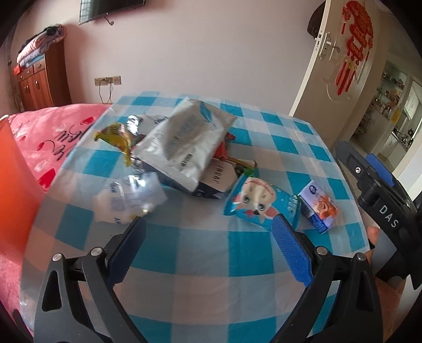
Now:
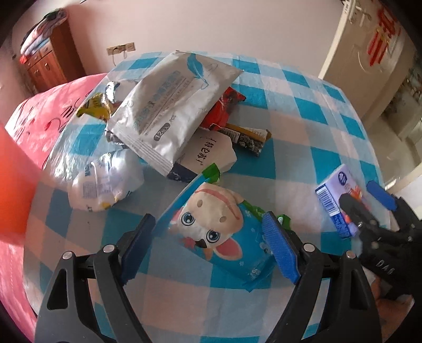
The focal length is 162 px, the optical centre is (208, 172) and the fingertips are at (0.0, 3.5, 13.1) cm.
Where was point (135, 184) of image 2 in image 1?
[161, 200]
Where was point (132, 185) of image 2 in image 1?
[159, 200]
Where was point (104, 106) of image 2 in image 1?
[121, 135]
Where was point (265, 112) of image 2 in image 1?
[250, 148]
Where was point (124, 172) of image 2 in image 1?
[154, 189]
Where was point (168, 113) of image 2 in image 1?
[189, 146]
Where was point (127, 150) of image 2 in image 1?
[155, 173]
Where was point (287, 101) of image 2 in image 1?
[266, 138]
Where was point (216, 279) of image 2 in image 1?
[233, 269]
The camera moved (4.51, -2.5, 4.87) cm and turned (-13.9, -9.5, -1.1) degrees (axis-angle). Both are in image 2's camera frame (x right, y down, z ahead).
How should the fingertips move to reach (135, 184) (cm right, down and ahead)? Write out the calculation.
Match in image 1: (161, 200)
Lens distortion: too large to triangulate
Estimated depth ~ 13.8 cm
Right of the camera ~ -6.7 cm
Down from the camera ~ 1.1 cm
Offset = (right, down, depth) - fingertips = (-6.7, 1.1, 13.8) - (0.0, 3.5, 13.1) = (-6.7, -2.4, 0.7) cm
Would the fingertips close on that exact spot? no
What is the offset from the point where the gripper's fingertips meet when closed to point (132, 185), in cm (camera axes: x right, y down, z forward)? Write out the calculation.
Match in image 1: (159, 200)
Lens distortion: too large to triangulate
Estimated depth ~ 13.5 cm
Right of the camera ~ -6.9 cm
Down from the camera ~ 1.2 cm
Offset = (right, down, depth) - fingertips = (-6.9, 1.2, 13.5) - (0.0, 3.5, 13.1) = (-6.9, -2.3, 0.4) cm
Would the fingertips close on that exact spot? no
